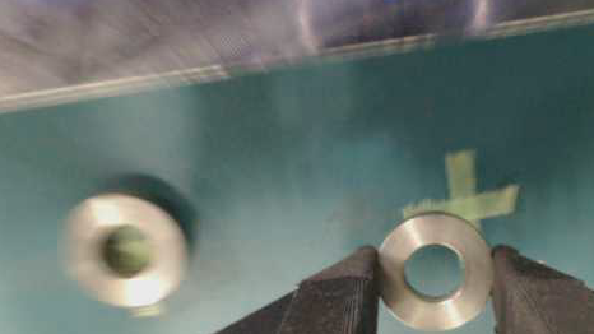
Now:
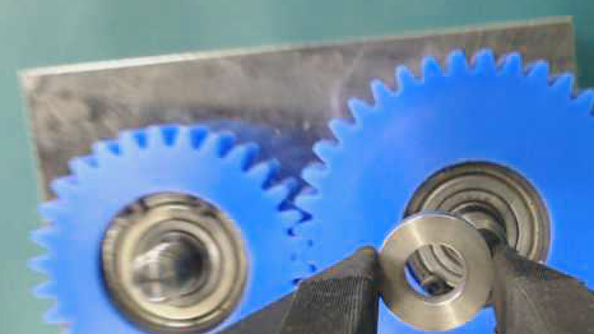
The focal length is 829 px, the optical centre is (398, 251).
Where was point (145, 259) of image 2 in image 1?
out of view
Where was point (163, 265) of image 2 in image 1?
out of view
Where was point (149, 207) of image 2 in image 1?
out of view
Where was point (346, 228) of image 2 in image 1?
out of view
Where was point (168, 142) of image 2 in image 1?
out of view
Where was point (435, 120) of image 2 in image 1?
out of view
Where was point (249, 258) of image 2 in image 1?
out of view
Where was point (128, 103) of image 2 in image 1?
out of view
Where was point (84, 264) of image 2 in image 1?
out of view
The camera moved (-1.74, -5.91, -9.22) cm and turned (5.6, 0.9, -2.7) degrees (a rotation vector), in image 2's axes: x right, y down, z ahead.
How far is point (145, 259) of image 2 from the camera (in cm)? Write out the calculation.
In image 1: out of view, so can't triangulate
Estimated depth: about 17.9 cm
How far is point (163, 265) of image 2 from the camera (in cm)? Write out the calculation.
In image 1: out of view, so can't triangulate
Estimated depth: about 17.7 cm
